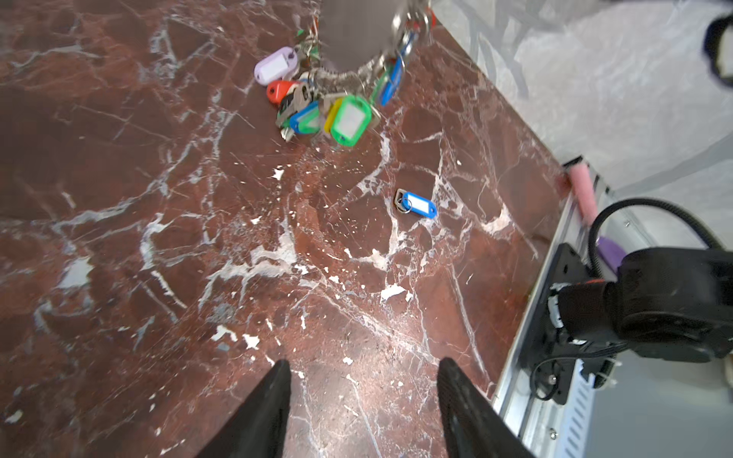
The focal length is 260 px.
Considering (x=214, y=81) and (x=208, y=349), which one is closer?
(x=208, y=349)

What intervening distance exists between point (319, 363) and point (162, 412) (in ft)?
0.355

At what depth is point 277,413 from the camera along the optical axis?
0.081 metres

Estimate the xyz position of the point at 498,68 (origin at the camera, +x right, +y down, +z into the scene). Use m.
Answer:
(0.255, -0.285, 0.491)

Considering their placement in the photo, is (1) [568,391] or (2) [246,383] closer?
(2) [246,383]

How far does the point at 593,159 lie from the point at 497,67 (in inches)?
9.67

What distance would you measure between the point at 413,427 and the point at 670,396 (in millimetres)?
444

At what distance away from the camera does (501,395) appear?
277 mm

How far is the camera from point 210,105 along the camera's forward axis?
9.73 inches

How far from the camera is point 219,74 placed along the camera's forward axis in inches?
10.24

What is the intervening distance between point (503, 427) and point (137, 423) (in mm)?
222

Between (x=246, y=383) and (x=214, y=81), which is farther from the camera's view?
(x=214, y=81)

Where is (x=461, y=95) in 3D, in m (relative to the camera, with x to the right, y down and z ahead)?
(0.152, -0.195, 0.407)

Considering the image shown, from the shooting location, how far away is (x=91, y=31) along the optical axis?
0.225 metres

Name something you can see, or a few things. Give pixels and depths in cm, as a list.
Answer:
- loose blue plastic key tag (414, 204): 30.2 cm

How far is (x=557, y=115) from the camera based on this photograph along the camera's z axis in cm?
48.1

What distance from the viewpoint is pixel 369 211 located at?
0.281 metres

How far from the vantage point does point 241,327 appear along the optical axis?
204mm
